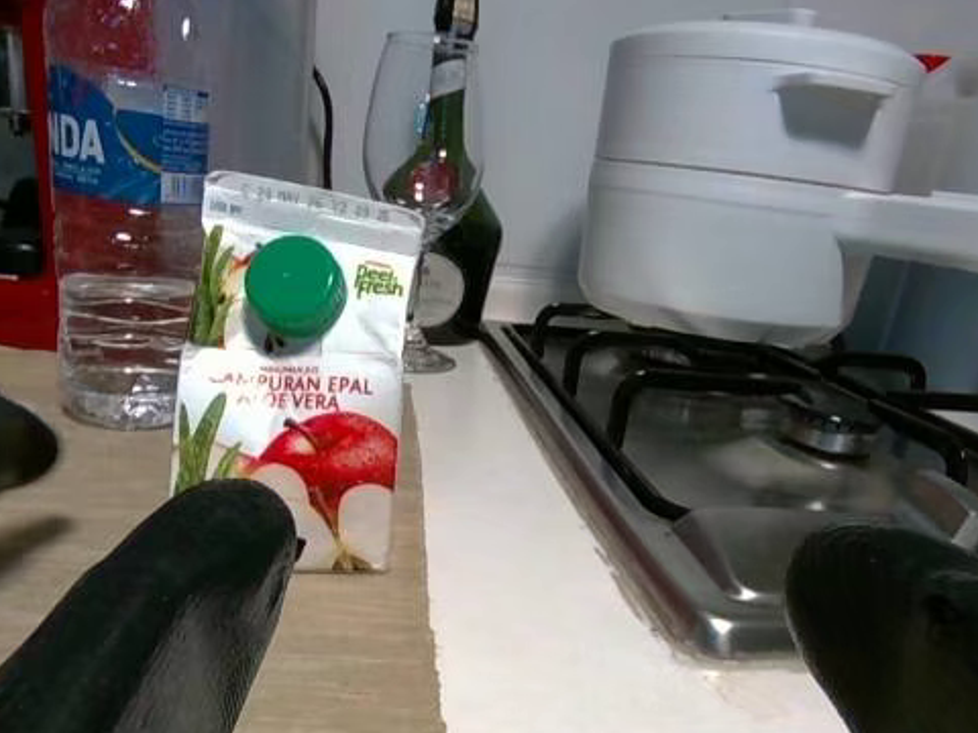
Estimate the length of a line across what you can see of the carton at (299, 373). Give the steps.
True size: about 6.3 cm
Edges: (182, 360), (402, 385)
Size in the image = sqrt((402 - 182)^2 + (385 - 360)^2) = 221 px
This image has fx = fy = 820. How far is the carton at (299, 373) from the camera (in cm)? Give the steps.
Depth = focal length * true size / size in the image = 820 * 6.3 / 221 = 23.4 cm
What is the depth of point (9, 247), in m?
0.448
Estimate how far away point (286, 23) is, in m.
0.457
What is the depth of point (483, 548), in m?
0.283
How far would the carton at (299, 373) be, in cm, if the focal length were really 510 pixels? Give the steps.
Depth = focal length * true size / size in the image = 510 * 6.3 / 221 = 14.5 cm
